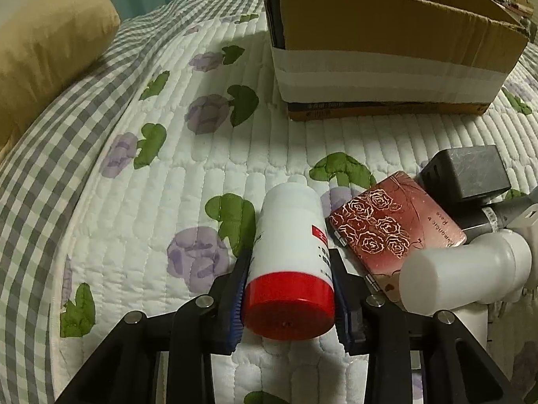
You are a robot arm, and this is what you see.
distance the white plastic bottle at pixel x=289, y=295 to the red rose-patterned case at pixel x=392, y=218:
4 inches.
farther object (the red rose-patterned case | the cardboard box at pixel x=361, y=26):
The red rose-patterned case.
estimated depth of the white plastic bottle at pixel x=289, y=295:
3 inches.
